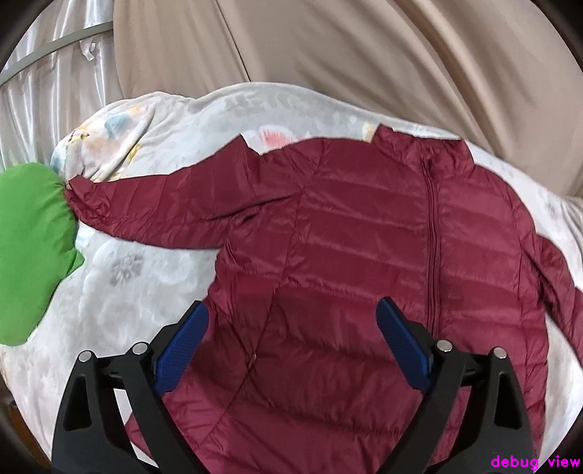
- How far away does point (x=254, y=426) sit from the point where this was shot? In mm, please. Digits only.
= 147
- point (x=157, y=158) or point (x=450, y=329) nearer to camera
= point (x=450, y=329)
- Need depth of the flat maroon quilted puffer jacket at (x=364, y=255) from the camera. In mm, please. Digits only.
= 258
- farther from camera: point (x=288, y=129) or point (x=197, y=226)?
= point (x=288, y=129)
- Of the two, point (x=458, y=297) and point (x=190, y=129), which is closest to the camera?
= point (x=458, y=297)
